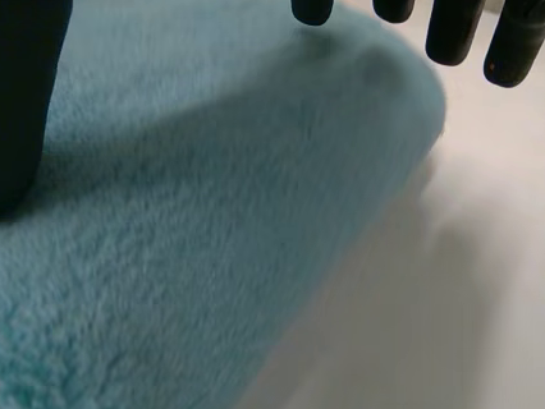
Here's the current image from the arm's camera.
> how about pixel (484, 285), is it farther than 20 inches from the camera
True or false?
False.
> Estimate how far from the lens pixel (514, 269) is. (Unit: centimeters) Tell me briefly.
The distance between the lens and pixel (514, 269) is 24.9 centimeters.
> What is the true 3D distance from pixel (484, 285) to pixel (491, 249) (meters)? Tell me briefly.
The segment joining pixel (484, 285) and pixel (491, 249) has a length of 0.028 meters.
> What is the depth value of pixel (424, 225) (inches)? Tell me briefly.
In this image, the depth of pixel (424, 225) is roughly 10.6 inches.
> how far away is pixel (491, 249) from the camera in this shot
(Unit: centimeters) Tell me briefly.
Pixel (491, 249) lies at roughly 25.9 centimeters from the camera.
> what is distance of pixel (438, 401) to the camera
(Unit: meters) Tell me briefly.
Pixel (438, 401) appears at a camera distance of 0.193 meters.
